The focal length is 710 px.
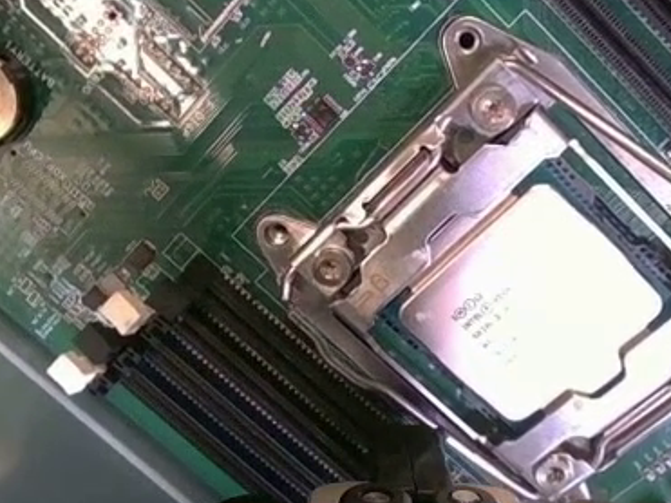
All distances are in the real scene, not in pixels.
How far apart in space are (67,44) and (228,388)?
0.270ft

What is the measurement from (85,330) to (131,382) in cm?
2.3

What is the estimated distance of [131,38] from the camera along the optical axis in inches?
5.71

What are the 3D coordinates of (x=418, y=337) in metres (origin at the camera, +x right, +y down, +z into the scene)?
(0.018, 0.018, 0.151)

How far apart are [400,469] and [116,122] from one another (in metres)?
0.092

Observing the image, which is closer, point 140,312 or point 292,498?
point 140,312

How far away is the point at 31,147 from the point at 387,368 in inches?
3.63

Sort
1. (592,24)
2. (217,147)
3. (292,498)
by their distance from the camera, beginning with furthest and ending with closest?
(292,498) > (217,147) > (592,24)

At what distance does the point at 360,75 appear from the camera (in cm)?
14.2

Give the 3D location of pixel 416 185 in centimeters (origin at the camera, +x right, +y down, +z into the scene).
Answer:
(1.6, -1.3, 14.2)

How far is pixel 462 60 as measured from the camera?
138 mm

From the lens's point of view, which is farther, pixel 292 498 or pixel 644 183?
pixel 292 498

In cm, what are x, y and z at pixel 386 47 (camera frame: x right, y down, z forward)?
(1.0, -4.0, 13.9)

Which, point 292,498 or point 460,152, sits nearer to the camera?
point 460,152

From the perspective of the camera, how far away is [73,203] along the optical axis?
159mm

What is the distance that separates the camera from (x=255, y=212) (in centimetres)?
15.4

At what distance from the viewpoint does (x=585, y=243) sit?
14.0cm

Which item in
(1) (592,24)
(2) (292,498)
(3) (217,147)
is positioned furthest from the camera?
(2) (292,498)

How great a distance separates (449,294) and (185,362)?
0.062m

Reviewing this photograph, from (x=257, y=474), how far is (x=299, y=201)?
0.068 metres

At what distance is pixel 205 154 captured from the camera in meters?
0.151

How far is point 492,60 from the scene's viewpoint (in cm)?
13.5

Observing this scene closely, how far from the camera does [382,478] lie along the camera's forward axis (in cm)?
12.2
